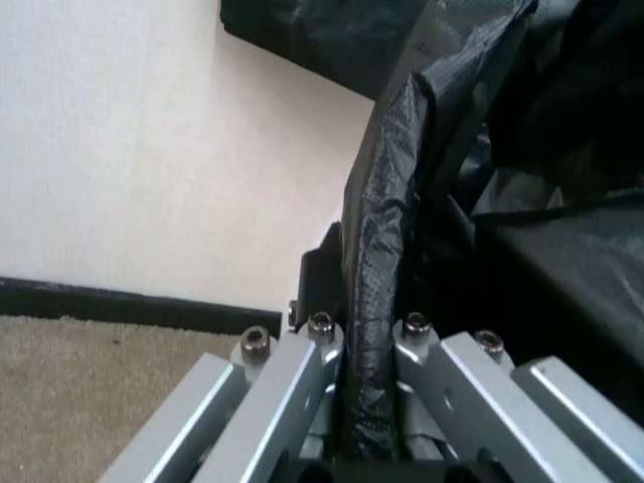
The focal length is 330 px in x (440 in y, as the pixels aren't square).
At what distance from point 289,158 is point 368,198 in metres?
0.417

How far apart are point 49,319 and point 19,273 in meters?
0.067

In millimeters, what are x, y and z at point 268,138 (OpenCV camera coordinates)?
(-76, -114, 465)

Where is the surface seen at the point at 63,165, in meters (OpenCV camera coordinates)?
(-0.327, -0.075, 0.407)

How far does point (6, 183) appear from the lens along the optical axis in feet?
1.311

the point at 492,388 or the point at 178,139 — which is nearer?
the point at 492,388

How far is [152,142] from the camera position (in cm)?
42.4

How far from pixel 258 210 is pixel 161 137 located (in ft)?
0.523

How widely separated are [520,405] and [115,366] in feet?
1.881

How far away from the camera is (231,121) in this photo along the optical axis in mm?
440

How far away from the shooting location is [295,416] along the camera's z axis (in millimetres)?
70

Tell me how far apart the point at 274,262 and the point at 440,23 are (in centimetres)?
50.5

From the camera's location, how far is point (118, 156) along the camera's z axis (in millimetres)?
421

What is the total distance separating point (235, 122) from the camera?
0.442 metres

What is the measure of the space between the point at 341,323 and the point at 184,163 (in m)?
0.416

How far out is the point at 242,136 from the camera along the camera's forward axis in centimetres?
45.4

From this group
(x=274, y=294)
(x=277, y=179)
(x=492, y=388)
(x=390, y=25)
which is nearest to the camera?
(x=492, y=388)

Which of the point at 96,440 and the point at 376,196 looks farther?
the point at 96,440

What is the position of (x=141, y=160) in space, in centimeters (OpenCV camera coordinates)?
(-24.1, -8.4, 43.2)

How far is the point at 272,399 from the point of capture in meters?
0.067

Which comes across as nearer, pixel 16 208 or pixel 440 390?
pixel 440 390

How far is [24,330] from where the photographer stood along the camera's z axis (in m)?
0.470

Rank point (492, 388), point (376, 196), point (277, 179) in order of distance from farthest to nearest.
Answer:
point (277, 179) → point (376, 196) → point (492, 388)
